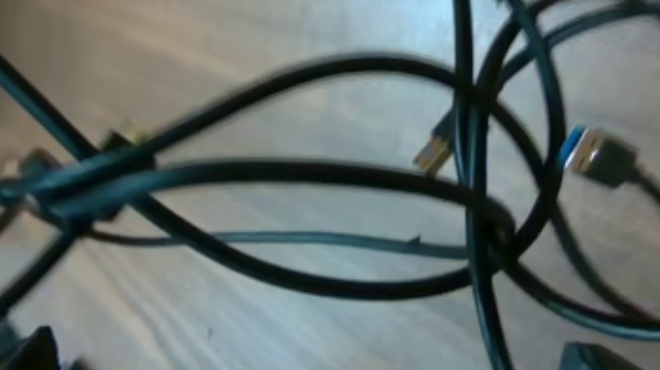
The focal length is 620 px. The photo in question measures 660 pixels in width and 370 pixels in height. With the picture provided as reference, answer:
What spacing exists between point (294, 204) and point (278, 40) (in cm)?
11.8

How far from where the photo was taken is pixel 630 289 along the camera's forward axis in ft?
0.94

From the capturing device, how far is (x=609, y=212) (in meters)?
0.29

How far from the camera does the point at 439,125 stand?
342 millimetres

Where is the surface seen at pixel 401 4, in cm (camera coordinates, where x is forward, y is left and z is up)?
(36.2, -4.3, 10.8)

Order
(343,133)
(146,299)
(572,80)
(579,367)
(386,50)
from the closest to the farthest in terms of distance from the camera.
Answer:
(579,367) < (572,80) < (386,50) < (343,133) < (146,299)

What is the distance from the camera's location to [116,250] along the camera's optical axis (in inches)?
23.72

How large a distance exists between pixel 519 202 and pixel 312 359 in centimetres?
18.9

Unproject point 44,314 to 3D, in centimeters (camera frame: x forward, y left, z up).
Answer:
(72.2, 33.7, -15.2)

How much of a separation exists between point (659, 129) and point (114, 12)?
1.627ft

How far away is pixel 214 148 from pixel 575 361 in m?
0.42

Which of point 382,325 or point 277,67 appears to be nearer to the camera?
point 382,325

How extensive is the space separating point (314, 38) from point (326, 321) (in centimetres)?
19.1

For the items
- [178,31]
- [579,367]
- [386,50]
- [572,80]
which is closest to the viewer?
[579,367]

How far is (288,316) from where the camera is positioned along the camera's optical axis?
1.451ft

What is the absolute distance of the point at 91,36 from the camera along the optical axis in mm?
620

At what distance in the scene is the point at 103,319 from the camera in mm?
626

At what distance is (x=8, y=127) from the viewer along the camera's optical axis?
0.78 metres

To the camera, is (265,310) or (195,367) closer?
(265,310)

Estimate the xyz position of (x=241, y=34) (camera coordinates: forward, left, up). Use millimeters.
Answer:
(461, 68, 115)

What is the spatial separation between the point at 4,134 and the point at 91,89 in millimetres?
248

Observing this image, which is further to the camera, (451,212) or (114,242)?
(114,242)

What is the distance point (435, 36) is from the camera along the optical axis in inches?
13.70
